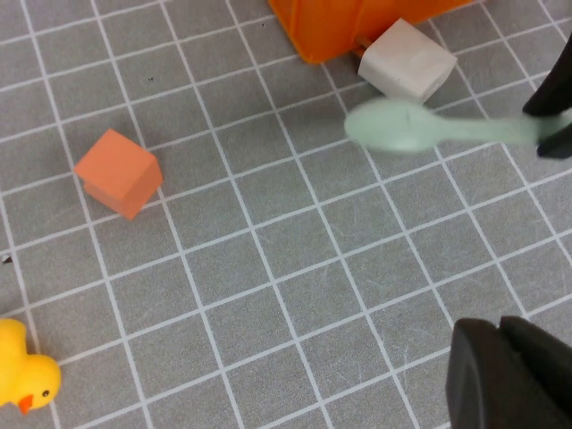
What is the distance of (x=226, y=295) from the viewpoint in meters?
0.363

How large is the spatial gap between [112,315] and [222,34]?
0.236m

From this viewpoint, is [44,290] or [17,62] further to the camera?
[17,62]

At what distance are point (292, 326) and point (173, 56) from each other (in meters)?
0.228

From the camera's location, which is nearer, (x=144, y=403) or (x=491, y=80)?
(x=144, y=403)

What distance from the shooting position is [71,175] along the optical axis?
0.379m

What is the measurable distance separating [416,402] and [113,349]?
0.195m

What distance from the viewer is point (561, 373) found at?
0.088m

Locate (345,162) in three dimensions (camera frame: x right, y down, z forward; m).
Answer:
(0.047, -0.046, 0.407)

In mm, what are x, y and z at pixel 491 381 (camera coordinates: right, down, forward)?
(32, 25, 85)

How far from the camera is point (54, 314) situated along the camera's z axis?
346 mm

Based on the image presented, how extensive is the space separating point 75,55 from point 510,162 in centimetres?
34.0

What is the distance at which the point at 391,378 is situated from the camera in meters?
0.350

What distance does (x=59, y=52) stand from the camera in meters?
0.412

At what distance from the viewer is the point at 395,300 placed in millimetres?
369

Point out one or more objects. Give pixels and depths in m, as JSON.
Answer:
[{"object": "white block", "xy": [407, 61], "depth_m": 0.410}, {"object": "yellow duck", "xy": [22, 376], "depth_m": 0.293}]

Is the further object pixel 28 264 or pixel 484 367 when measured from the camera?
pixel 28 264

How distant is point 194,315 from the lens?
356 millimetres
